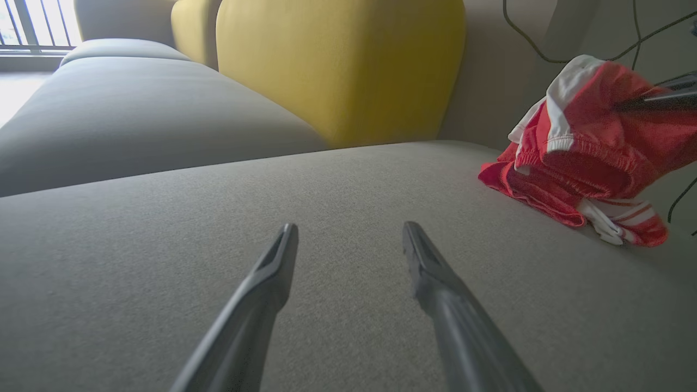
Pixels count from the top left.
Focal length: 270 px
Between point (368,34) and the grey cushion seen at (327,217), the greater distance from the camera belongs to point (368,34).
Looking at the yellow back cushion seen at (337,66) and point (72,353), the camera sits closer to point (72,353).
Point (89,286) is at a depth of 16.3 cm.
